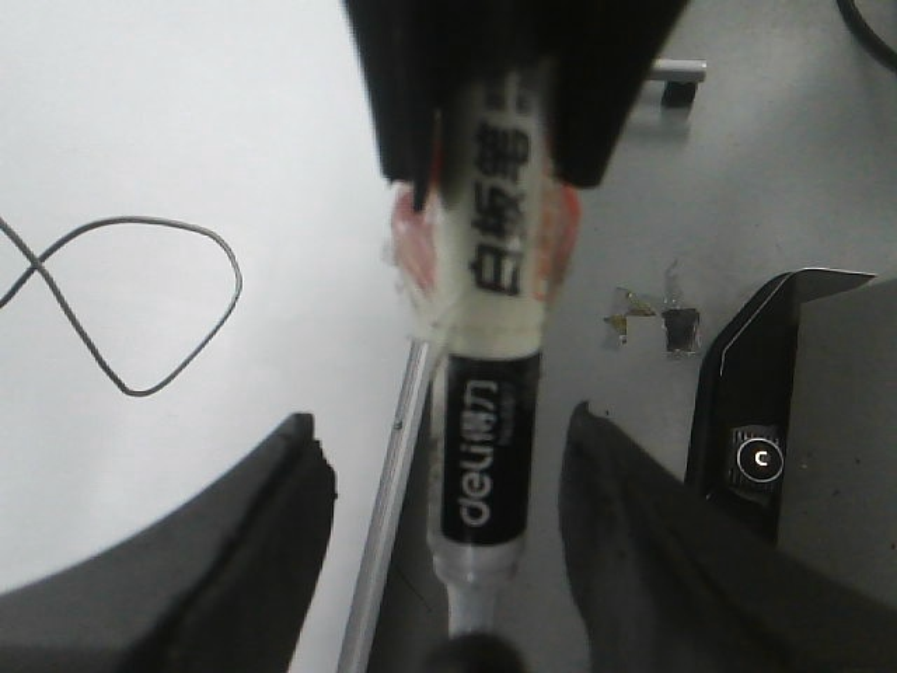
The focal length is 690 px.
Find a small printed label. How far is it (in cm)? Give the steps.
Location: (491, 393)
Edges: (445, 446), (530, 449)
Apparent size = √((530 - 445)² + (449 - 446)²) = 85 px
True size ≈ 1.2 cm
Distance = focal length × true size / apparent size = 690 × 1.2 / 85 = 9.7 cm
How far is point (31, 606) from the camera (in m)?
0.064
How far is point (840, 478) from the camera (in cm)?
66.3
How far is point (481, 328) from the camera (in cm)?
8.8
